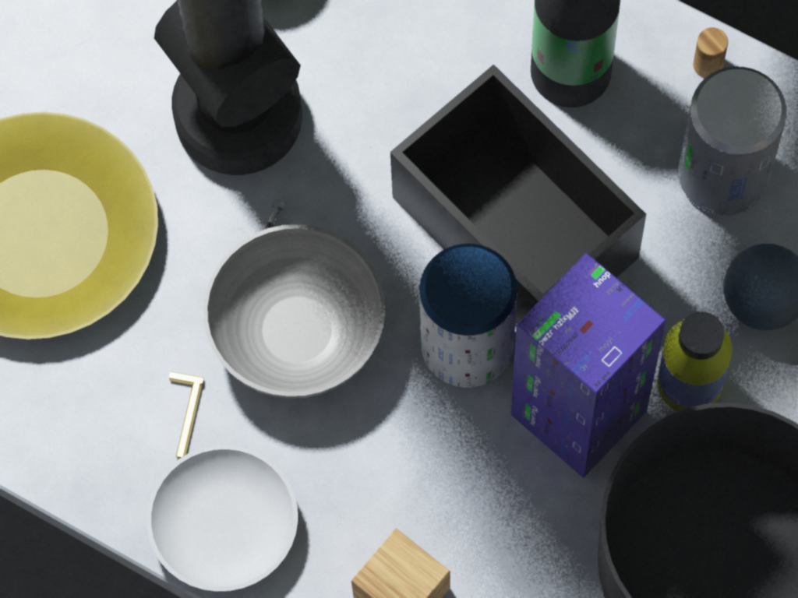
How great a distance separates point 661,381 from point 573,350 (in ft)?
0.610

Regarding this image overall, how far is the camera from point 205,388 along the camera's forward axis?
203.1 centimetres

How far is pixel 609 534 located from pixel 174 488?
0.997ft

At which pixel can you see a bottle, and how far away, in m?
(694, 361), 1.935 m

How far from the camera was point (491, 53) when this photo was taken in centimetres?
211.5

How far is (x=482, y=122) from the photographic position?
2080 millimetres

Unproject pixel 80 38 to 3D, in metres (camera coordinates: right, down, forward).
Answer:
(-0.236, -0.194, 2.126)

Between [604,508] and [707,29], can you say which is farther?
[707,29]

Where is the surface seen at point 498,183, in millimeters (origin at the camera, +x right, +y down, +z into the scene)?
(72, -84, 2077)

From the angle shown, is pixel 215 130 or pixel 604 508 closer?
pixel 604 508

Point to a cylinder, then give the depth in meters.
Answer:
(710, 51), 2.067 meters

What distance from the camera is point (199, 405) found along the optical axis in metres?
2.027

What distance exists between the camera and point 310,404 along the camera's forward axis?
2025 millimetres

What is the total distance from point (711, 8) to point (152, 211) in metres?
1.004

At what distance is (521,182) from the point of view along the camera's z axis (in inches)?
81.76

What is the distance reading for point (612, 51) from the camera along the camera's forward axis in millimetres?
2049

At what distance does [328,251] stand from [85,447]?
0.221 metres

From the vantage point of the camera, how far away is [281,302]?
2047 millimetres
